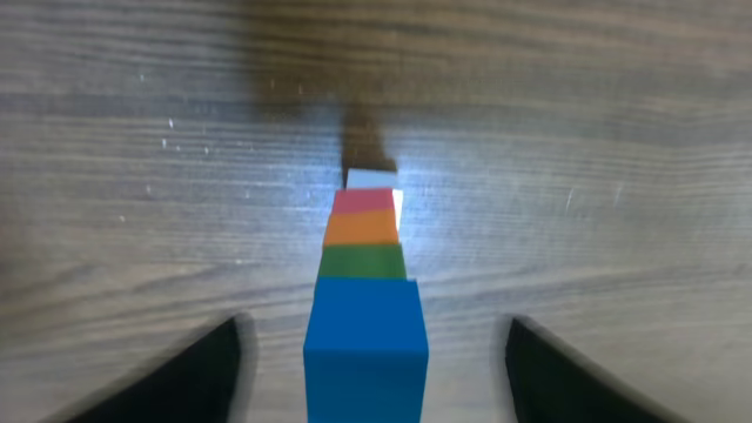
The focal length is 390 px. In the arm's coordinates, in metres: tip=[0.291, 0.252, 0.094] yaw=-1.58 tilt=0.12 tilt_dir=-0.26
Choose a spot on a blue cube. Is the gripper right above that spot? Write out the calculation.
Blue cube: pixel (367, 341)
Where the gripper would land: (375, 333)
Gap right in the picture ≈ -0.002 m
Gap up in the picture ≈ 0.007 m, ignoring height (the point only appears below the landing spot because of the viewpoint)
Picture right, in the arm's axes = (cos(yaw), sin(yaw)) = (cos(-1.58), sin(-1.58)) = (-0.009, -1.000)
Picture up, in the arm's axes = (-sin(yaw), cos(yaw)) = (1.000, -0.009)
Move = gap right × picture right + gap up × picture up = -0.002 × (-0.009, -1.000) + 0.007 × (1.000, -0.009) = (0.007, 0.002) m
New position = tip + move = (0.291, 0.252) + (0.007, 0.002) = (0.298, 0.254) m
Length of the move = √(0.007² + 0.002²) = 0.007 m
Lined up (within 0.02 m)? 0.007 < 0.02, so yes
